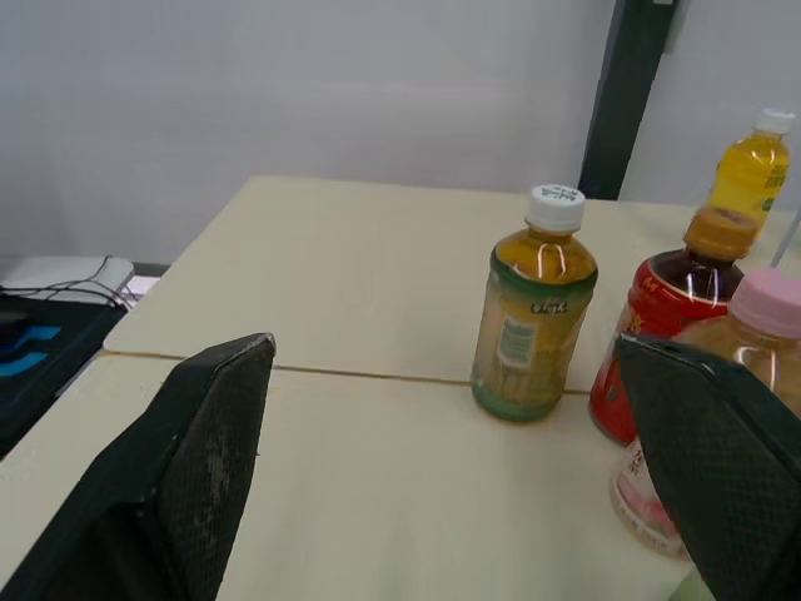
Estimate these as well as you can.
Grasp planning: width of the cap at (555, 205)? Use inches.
Approx. 1.1in.
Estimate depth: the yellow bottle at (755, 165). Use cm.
Approx. 47.5cm.
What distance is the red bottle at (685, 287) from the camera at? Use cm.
Approx. 25.4cm.
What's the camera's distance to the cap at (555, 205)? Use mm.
Approx. 252mm.
